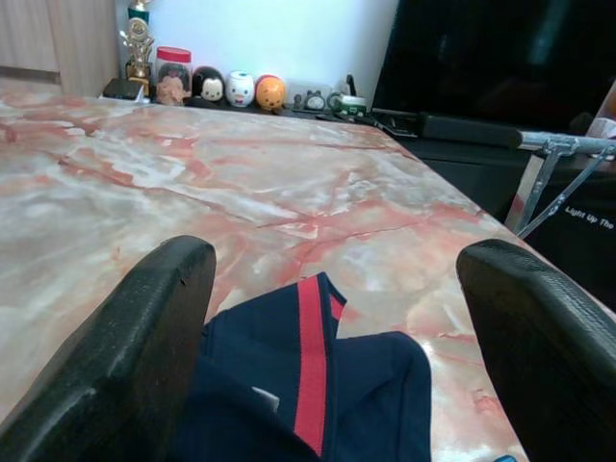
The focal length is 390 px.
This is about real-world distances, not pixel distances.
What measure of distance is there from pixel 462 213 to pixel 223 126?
377 millimetres

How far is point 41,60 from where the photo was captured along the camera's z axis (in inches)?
28.13

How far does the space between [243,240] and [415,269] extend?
0.510 ft

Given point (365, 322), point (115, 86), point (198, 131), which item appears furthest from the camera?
point (115, 86)

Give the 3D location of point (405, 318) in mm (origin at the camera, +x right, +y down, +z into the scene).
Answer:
(70, 65, 291)

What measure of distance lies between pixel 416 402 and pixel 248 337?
0.330ft

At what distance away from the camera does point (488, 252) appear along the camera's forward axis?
91mm

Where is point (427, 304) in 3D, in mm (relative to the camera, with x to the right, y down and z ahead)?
(91, 59, 309)

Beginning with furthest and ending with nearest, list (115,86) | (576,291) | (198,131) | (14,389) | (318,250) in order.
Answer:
1. (115,86)
2. (198,131)
3. (318,250)
4. (14,389)
5. (576,291)

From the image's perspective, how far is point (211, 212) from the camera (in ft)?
1.241

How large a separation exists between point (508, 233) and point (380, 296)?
236 millimetres

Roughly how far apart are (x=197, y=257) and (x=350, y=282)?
0.785 ft

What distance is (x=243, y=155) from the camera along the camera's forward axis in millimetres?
520

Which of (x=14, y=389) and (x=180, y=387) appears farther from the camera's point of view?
(x=14, y=389)

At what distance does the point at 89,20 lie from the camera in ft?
2.859

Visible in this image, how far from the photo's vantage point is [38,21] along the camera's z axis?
683 mm

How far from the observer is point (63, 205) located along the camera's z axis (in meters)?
0.346

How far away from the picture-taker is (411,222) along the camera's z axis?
0.431 meters

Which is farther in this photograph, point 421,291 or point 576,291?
point 421,291

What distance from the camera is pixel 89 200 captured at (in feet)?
1.181

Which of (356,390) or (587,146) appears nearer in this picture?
(356,390)

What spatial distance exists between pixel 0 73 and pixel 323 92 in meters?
0.976

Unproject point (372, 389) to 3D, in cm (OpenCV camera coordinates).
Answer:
(3.2, 8.5, 20.9)
